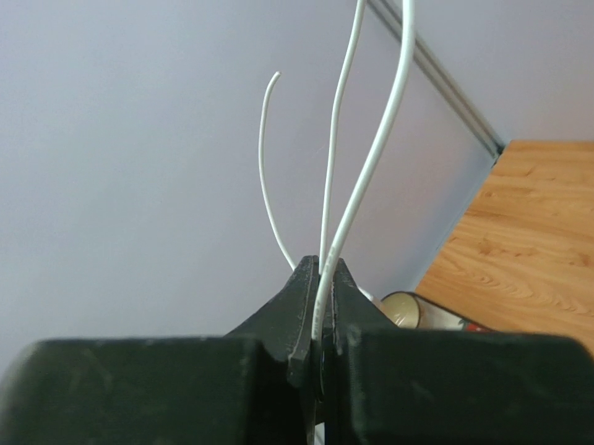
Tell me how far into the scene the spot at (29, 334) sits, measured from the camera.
Around 67.2 cm.
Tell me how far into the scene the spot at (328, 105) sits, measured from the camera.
Around 76.9 cm.
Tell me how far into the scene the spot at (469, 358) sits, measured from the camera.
Around 3.2 cm.
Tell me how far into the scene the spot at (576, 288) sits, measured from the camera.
Around 60.1 cm.
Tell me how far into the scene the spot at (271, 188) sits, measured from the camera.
Around 76.6 cm.
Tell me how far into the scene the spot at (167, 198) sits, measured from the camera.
Around 70.2 cm.
